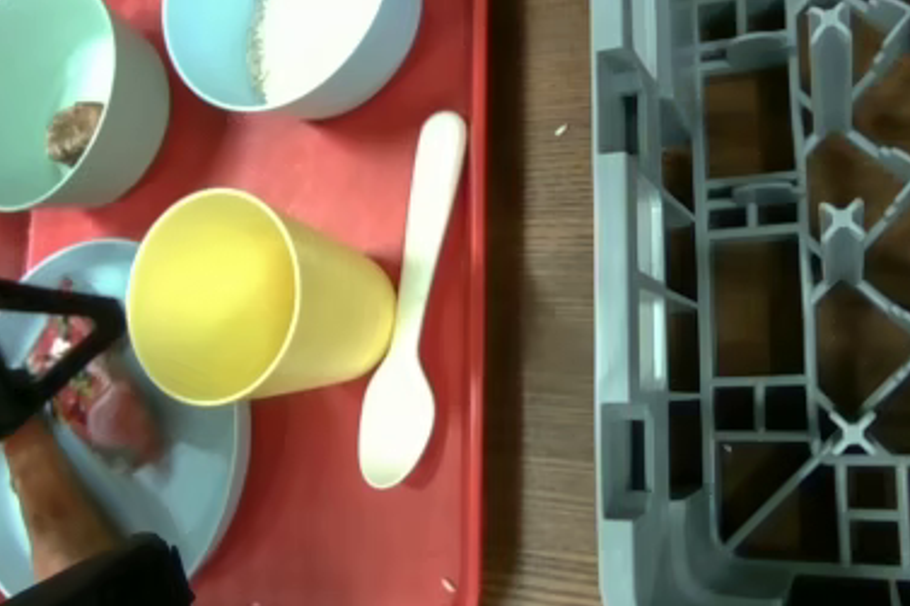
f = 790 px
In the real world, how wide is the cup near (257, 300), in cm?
Around 9.2 cm
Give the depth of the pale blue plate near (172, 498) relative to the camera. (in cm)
Around 36.5 cm
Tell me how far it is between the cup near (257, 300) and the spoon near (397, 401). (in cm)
Around 7.1 cm
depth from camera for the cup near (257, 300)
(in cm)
Around 32.0 cm
